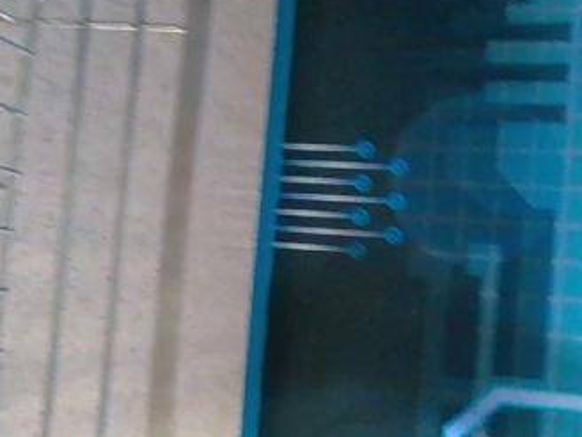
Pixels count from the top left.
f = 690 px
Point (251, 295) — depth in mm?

Maybe 711 millimeters.

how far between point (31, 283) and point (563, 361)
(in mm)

Estimated: 495 millimeters.

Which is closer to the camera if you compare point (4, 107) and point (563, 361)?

Point (4, 107), it seems.

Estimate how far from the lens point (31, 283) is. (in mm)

That's 416 millimeters.

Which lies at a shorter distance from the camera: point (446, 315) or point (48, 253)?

Point (48, 253), by the look of it.

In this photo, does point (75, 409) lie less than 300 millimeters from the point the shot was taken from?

No.

